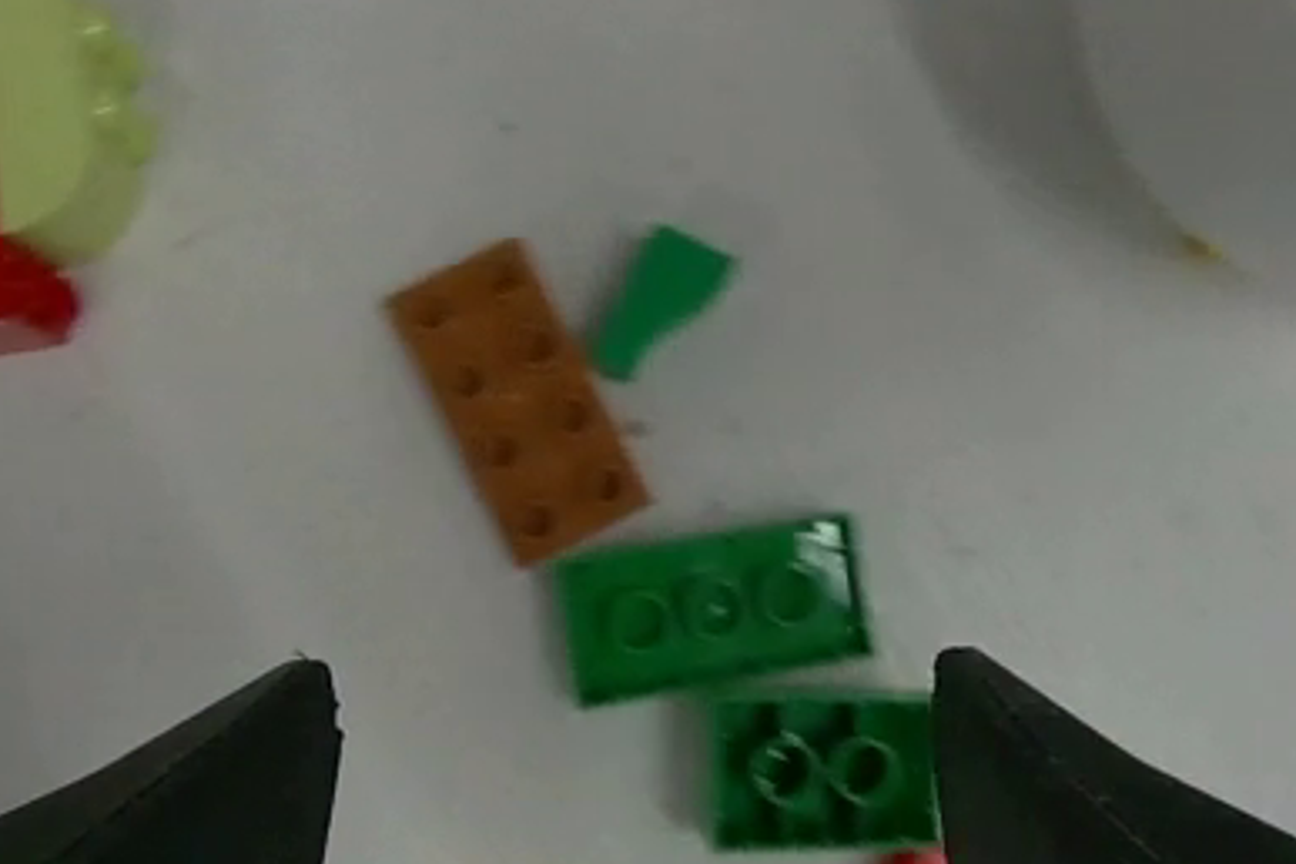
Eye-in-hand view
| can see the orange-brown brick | Yes. |
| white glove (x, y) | Not found. |
